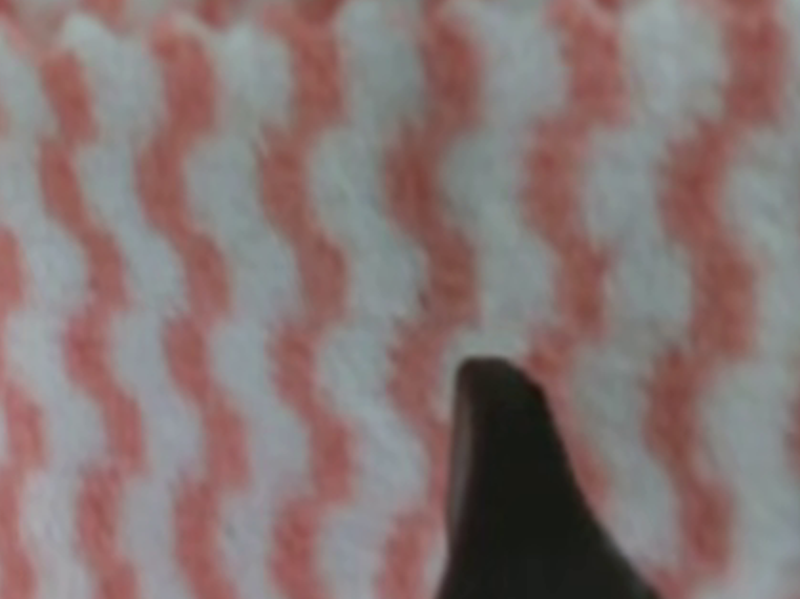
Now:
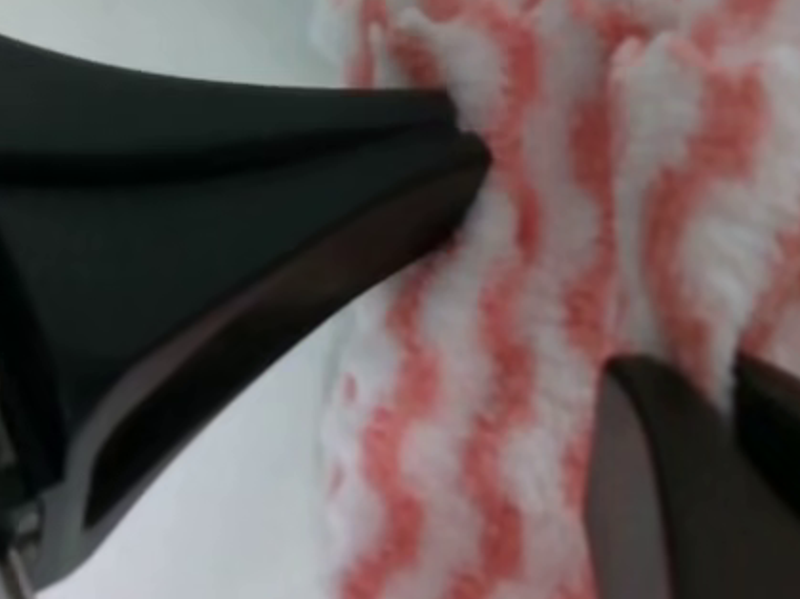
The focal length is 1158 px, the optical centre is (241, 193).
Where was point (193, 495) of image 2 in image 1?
out of view
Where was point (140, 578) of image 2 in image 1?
out of view
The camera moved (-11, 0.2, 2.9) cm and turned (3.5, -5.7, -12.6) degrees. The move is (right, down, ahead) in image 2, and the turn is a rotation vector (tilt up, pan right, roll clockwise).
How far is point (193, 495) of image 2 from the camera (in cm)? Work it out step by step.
Same point in image 1: out of view, so can't triangulate
Depth ≈ 20.1 cm
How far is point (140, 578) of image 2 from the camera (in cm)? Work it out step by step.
Same point in image 1: out of view, so can't triangulate
Depth ≈ 20.8 cm
